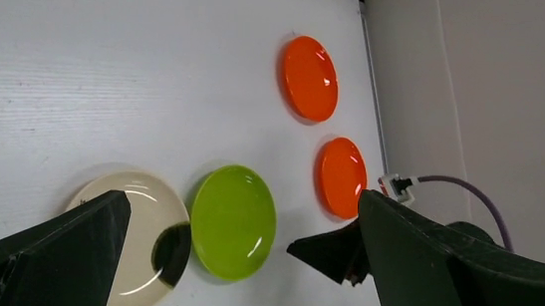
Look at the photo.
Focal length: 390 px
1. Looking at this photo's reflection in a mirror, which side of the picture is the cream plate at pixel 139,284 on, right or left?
right
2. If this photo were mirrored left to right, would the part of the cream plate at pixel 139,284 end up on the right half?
yes
